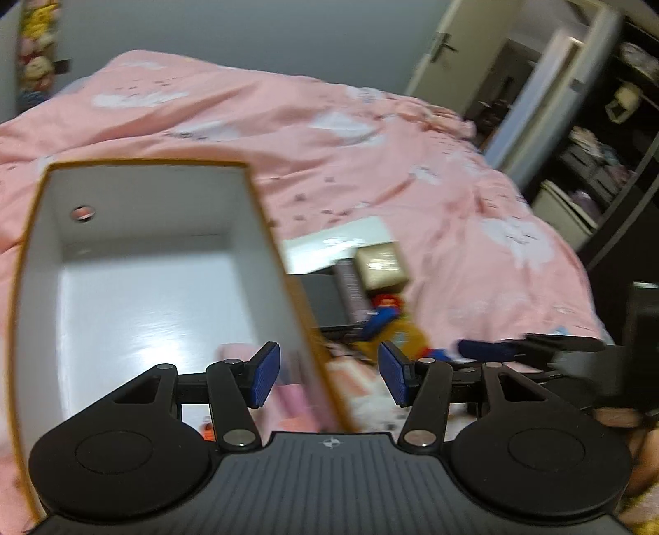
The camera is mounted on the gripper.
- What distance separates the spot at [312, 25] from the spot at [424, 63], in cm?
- roughly 79.5 cm
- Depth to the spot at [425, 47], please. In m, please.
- About 1.697 m.
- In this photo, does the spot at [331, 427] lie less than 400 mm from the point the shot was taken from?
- Yes
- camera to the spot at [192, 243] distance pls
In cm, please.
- Somewhere near 34.6 cm.
